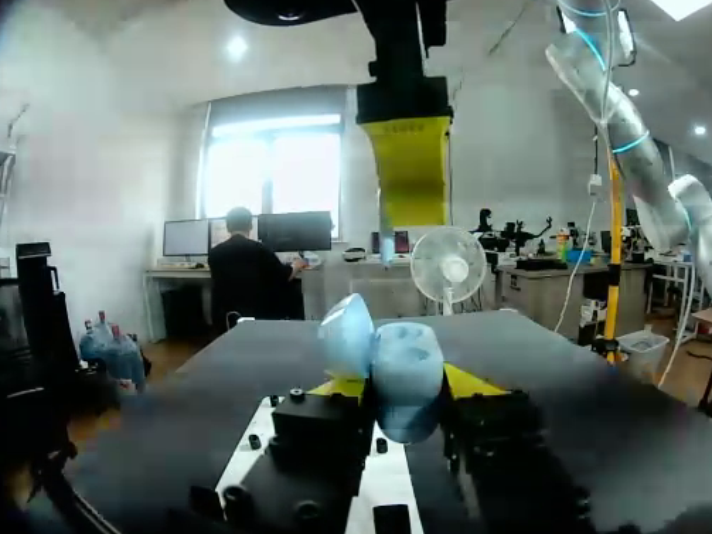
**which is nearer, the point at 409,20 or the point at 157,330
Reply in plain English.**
Closer: the point at 409,20

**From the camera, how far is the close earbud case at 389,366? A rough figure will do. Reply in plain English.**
Looks like 9 centimetres.

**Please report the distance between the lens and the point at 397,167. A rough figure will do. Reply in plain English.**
9 centimetres from the camera.

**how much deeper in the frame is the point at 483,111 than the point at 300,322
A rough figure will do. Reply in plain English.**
by 186 centimetres

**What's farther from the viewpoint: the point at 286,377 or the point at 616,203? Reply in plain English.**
the point at 616,203

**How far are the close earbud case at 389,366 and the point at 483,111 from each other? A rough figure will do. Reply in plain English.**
Somewhere around 322 centimetres.

